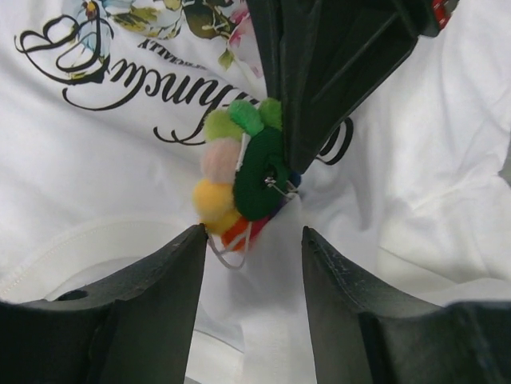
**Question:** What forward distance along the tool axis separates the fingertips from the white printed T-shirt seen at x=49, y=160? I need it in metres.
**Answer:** Around 0.067 m to go.

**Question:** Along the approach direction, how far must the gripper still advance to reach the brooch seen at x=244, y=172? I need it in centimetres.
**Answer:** Around 1.3 cm to go.

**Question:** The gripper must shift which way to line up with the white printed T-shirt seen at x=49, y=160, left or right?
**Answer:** Left, that's it.

